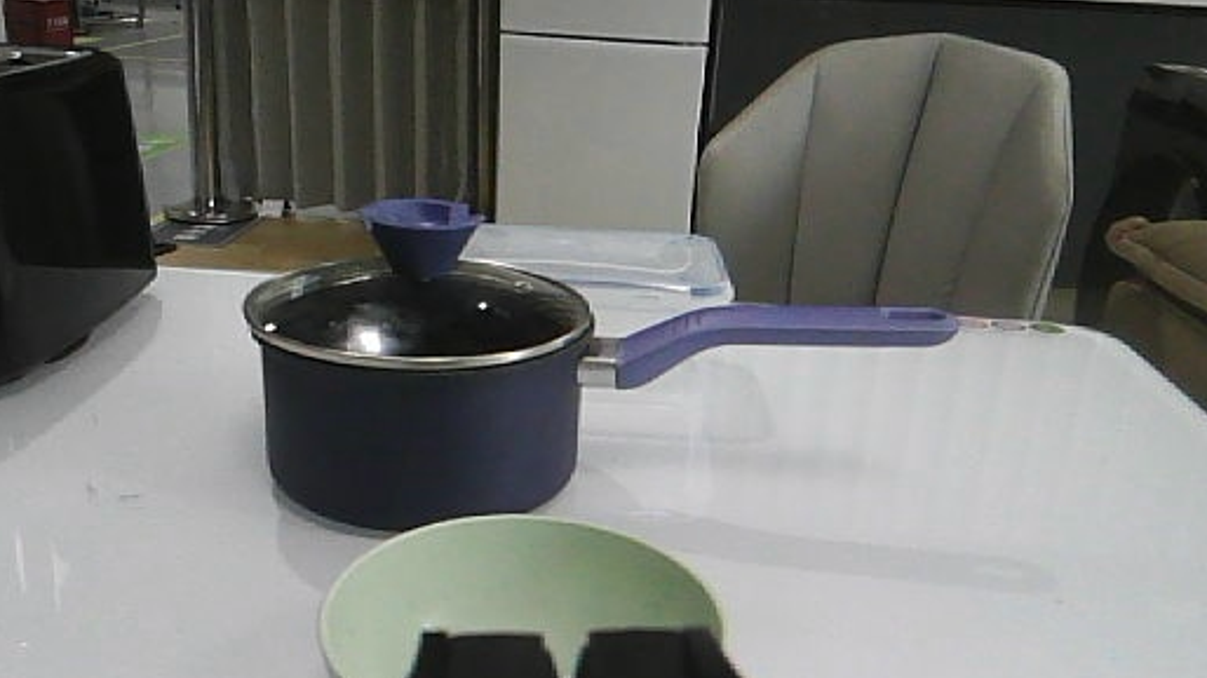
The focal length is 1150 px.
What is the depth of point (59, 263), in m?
0.716
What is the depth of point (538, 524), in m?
0.458
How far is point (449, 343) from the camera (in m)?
0.575
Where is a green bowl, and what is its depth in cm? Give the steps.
Position in the image: (548, 578)
Edges: (325, 650), (681, 565)
Size in pixels = sqrt((681 - 325)^2 + (650 - 565)^2) = 366 px
Actual size ≈ 13.2 cm
Distance = focal length * actual size / size in pixels = 1150 * 13.2 / 366 = 41.5 cm
